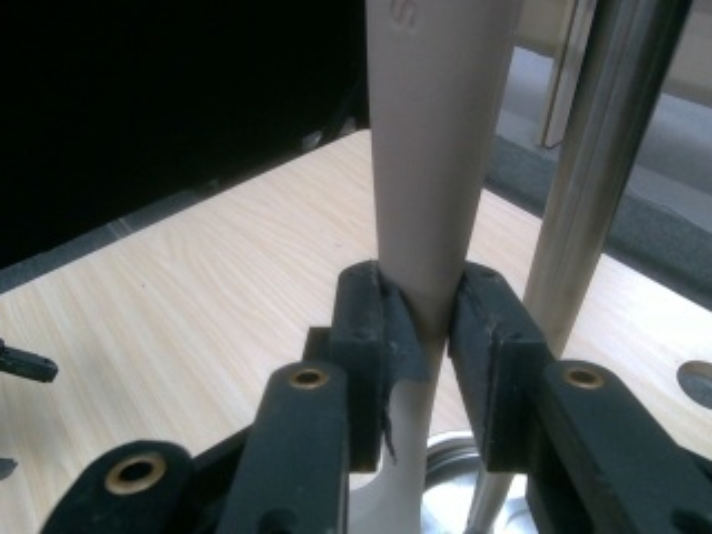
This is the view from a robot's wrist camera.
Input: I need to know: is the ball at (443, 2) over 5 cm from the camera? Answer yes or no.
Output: This image doesn't seem to have a ball in it.
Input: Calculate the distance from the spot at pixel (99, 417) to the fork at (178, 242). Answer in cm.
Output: There isn't a fork in this view.
Input: Find a steel pole. Give the pixel, then the depth in cm.
Output: (588, 167), 12.2 cm
Input: Given 11 cm, is the spot at pixel (541, 499) nearer the camera than that? Answer yes or no.
Output: Yes
